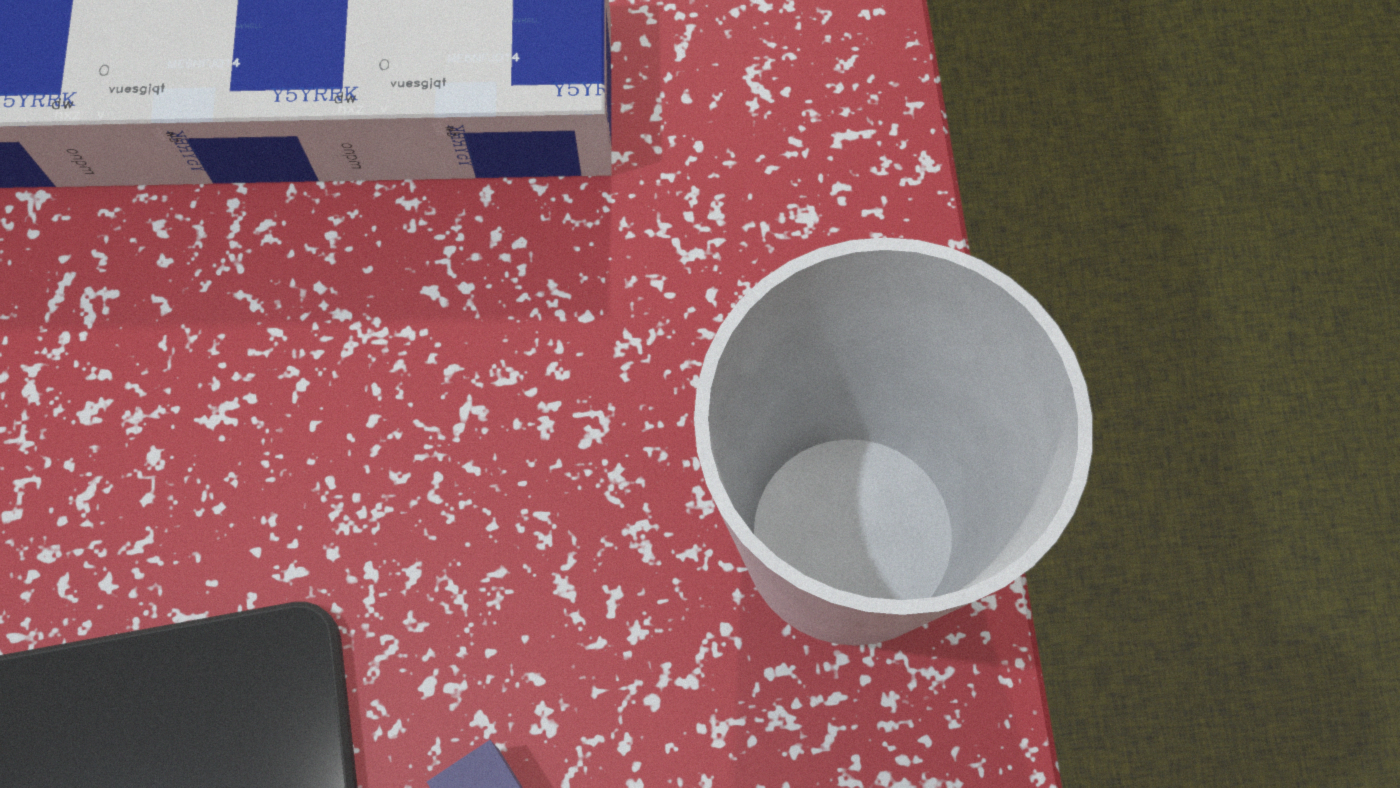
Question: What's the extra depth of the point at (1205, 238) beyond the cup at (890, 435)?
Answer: My estimate is 105.4 cm.

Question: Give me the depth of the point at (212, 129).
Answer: Around 44.0 cm.

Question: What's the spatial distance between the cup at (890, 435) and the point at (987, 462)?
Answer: Estimated: 4.1 cm.

